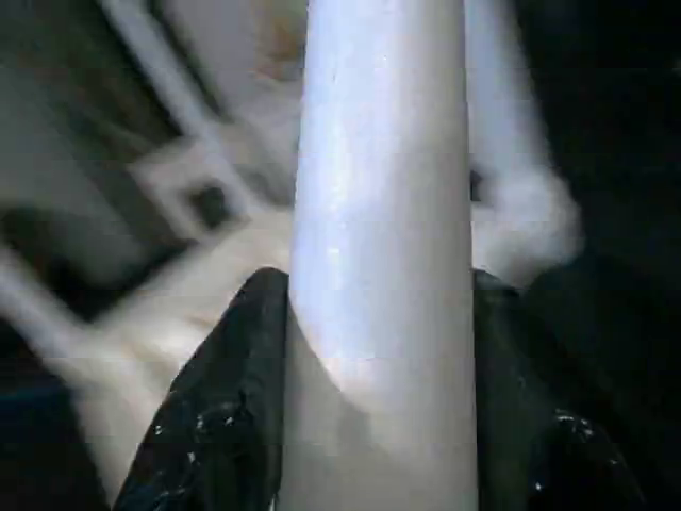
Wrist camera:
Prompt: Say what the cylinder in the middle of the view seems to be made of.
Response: It seems to be made of smooth white plastic.

Prompt: Tell me the distance between the camera and point (412,27). Measure in centimetres. No need to be exact.
Response: 9 cm

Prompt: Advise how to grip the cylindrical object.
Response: Squeeze evenly from both sides.

Prompt: How distant is point (355,92) from point (412,27) (centimetres)? No need to be exact.
Response: 2 cm

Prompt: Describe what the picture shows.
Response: A smooth white pole stands between two shiny black gripper fingers, with a blurry pale structure of white bars and a flat surface behind it.

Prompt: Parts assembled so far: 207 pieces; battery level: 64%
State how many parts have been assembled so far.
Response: 207 pieces have been assembled so far.

Prompt: Need depth of the leg at (382,212) from the camera. Measure in centimetres. No need to be exact.
Response: 8 cm

